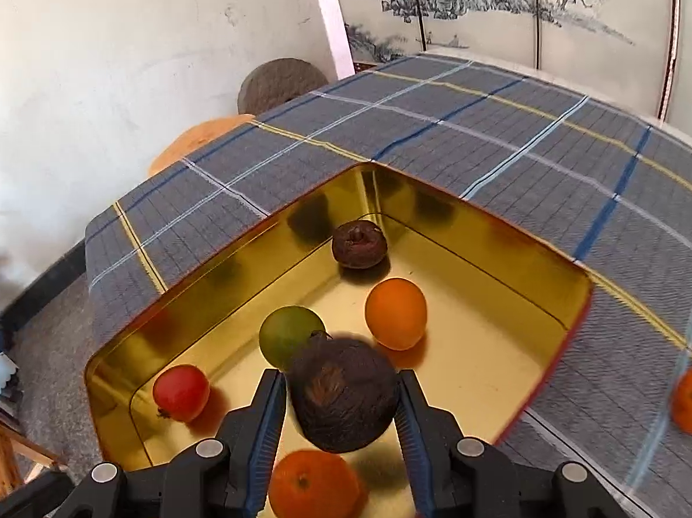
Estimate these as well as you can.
- How far should the jaws open to grab the dark fruit at (341, 385) in mm? Number only.
= 32
- Looking at the orange fruit at (396, 305), how wide is it in mm? Number only.
= 33
- Hey, which is nearer the camera, the green fruit at (289, 327) or the dark fruit at (341, 385)?
= dark fruit
